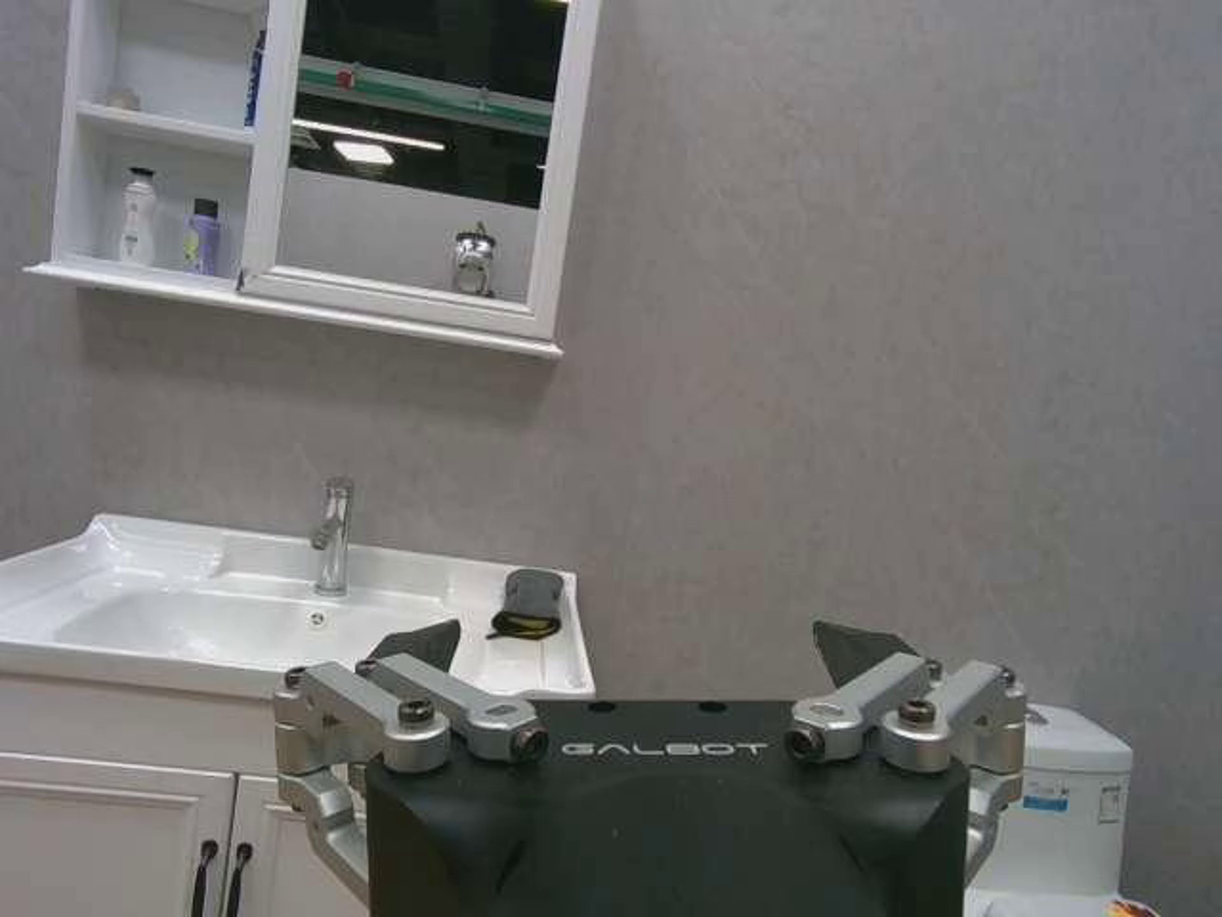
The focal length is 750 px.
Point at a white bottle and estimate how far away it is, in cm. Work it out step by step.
Pixel: (138, 249)
Endpoints: (136, 262), (139, 169)
Span in pixels = sqrt((139 - 136)^2 + (262 - 169)^2) = 93 px
Physical span: about 13.7 cm
Distance = focal length * physical span / span in pixels = 750 * 13.7 / 93 = 110.5 cm
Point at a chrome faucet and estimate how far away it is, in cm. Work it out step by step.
Pixel: (329, 539)
Endpoints: (327, 594), (335, 478)
Span in pixels = sqrt((335 - 327)^2 + (594 - 478)^2) = 116 px
Physical span: about 18.7 cm
Distance = focal length * physical span / span in pixels = 750 * 18.7 / 116 = 120.9 cm
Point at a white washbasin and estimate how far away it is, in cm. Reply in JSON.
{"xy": [155, 602], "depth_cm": 107.0}
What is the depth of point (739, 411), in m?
1.23
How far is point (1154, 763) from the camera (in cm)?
135.1
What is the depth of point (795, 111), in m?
1.17
